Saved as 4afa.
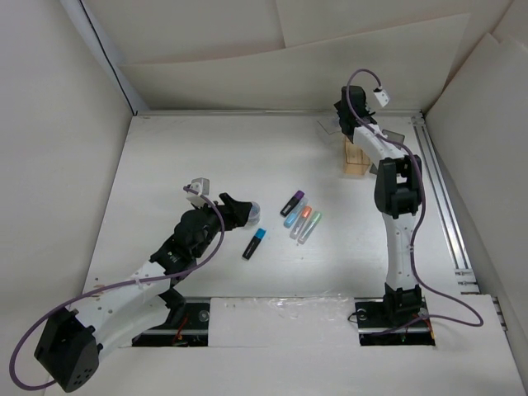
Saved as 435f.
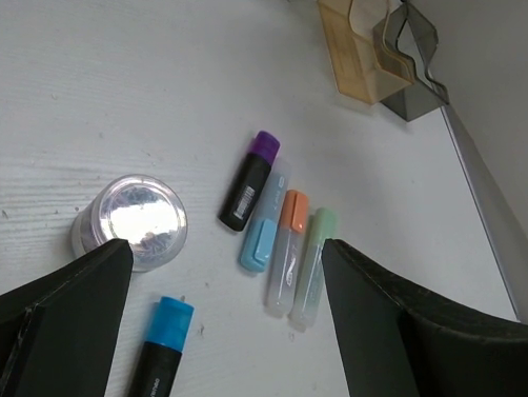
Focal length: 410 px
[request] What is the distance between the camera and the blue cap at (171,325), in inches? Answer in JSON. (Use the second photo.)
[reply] {"result_in": 10.6}
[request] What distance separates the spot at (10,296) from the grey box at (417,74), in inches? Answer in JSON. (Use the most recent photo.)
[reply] {"result_in": 22.5}
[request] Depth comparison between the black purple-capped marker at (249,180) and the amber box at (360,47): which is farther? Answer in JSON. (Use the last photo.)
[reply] {"result": "amber box"}
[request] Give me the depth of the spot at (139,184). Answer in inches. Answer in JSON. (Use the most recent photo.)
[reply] {"result_in": 10.0}
